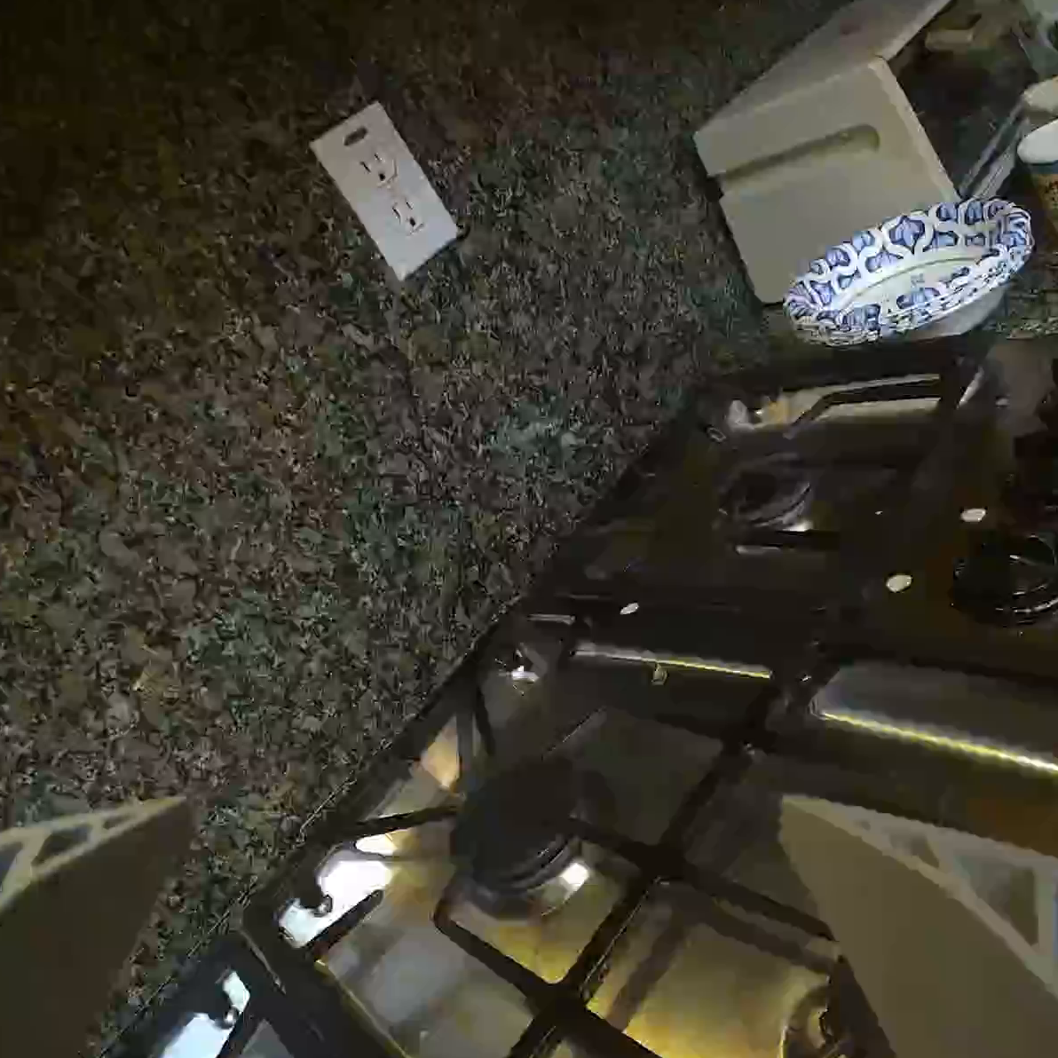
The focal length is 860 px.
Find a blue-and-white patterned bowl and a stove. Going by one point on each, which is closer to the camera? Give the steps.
Blue-and-white patterned bowl: at (944, 240), depth ≈ 64.5 cm
Stove: at (541, 1054), depth ≈ 34.2 cm
Compare the depths: 34.2 < 64.5
Closer: stove
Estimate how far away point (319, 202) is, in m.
0.581
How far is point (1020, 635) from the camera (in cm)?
37.7
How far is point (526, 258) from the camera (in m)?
0.688
